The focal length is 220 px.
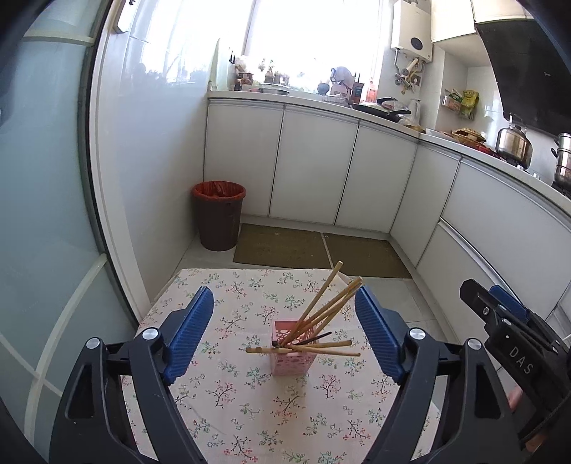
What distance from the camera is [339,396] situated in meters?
0.326

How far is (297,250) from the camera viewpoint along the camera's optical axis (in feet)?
3.910

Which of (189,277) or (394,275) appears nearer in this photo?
(189,277)

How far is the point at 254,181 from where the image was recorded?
1.182 meters

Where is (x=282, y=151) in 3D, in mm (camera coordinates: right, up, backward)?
(-18, 434, -1097)

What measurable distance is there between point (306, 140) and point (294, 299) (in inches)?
33.27

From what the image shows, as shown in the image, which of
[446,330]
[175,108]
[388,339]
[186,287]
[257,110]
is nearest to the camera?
[388,339]

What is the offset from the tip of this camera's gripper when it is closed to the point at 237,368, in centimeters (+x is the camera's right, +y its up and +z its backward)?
(-9.3, -22.3, -22.8)

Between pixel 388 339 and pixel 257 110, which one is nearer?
pixel 388 339

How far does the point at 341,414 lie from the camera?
0.291 meters

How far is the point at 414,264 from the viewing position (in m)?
1.069

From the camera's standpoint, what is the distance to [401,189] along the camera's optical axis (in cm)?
120.4

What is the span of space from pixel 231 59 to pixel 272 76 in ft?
1.267

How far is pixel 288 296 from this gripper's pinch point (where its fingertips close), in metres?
0.429

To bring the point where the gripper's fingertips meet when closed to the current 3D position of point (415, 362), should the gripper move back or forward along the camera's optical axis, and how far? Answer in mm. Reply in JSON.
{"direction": "back", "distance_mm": 69}

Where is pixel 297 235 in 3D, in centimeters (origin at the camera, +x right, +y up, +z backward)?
(7.0, -0.5, -132.9)

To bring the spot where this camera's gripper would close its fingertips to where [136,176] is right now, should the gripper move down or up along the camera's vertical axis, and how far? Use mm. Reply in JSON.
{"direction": "up", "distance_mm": 203}

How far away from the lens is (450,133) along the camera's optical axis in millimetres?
1161

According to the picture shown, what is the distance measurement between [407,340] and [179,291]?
1.769ft

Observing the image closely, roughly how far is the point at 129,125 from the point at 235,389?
0.657 meters

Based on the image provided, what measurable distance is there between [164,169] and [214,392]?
71.5 cm

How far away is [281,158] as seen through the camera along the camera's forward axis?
1.116 metres

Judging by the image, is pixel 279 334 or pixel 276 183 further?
pixel 276 183

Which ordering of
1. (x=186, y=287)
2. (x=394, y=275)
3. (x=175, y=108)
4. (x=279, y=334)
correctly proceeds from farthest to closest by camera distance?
(x=394, y=275)
(x=175, y=108)
(x=186, y=287)
(x=279, y=334)

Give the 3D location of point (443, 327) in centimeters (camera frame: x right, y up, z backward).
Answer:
(73.2, -43.2, -76.1)

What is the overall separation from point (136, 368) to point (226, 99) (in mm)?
1174

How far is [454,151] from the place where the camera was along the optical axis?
761 mm
